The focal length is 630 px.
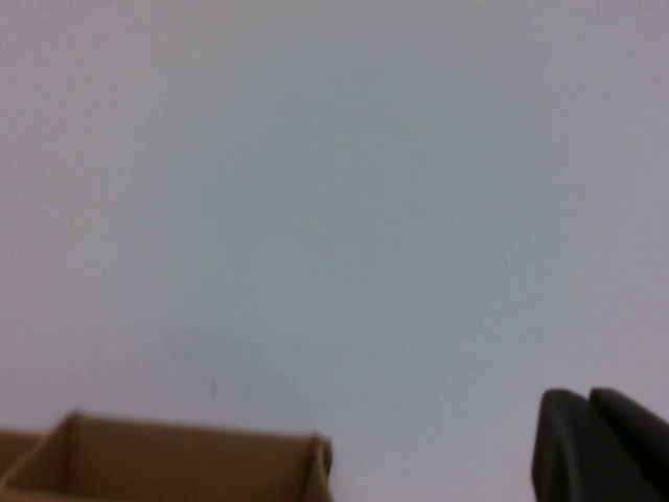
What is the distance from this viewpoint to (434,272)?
58.4cm

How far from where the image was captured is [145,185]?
0.575 m

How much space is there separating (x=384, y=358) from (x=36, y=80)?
1.310ft

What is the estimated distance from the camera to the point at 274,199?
0.574 metres

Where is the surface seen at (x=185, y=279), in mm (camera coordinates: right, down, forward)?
(-136, 13, 590)

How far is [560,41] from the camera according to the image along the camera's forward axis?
54.6 cm

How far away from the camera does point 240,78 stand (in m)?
0.556

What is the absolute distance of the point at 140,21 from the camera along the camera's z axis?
549 millimetres

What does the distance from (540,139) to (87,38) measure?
404 mm

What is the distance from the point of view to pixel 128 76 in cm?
55.7

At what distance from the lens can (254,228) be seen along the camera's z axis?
22.81 inches

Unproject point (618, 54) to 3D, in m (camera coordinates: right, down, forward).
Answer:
(0.245, -0.180, 0.546)

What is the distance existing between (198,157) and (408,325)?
0.247 metres

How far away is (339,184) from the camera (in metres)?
0.571

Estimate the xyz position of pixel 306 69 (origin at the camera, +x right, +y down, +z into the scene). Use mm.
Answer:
(-22, -170, 553)

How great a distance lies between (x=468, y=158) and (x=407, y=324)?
0.162 metres

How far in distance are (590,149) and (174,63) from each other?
0.371 metres

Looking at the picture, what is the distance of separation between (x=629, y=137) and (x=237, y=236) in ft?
1.174
